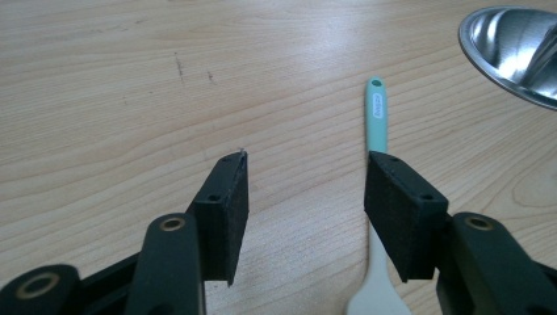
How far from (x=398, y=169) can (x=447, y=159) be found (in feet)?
0.406

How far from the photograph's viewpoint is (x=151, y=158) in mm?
180

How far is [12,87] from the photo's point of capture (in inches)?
8.22

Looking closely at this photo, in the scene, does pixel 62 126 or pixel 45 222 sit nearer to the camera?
pixel 45 222

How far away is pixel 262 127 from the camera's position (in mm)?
196

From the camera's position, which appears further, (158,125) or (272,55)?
(272,55)

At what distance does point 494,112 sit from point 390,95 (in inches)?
3.07

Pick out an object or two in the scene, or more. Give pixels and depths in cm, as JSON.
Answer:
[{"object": "spatula", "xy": [377, 114], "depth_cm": 19.7}]

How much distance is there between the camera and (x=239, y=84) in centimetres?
21.8

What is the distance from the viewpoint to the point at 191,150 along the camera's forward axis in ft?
0.604

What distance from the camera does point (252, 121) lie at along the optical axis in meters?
0.199

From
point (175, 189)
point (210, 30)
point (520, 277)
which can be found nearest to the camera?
point (520, 277)

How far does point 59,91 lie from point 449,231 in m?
0.256

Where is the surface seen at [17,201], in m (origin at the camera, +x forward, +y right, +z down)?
(0.161, -0.149, 0.025)

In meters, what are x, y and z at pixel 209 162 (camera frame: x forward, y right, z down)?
(0.180, -0.044, 0.003)

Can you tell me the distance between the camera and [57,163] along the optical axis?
17.6 cm

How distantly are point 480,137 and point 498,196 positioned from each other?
0.046m

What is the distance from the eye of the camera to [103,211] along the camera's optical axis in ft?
0.524
